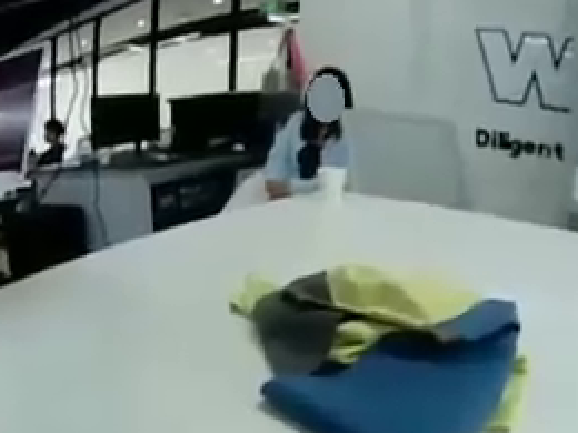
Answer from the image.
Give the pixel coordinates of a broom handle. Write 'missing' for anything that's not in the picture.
missing
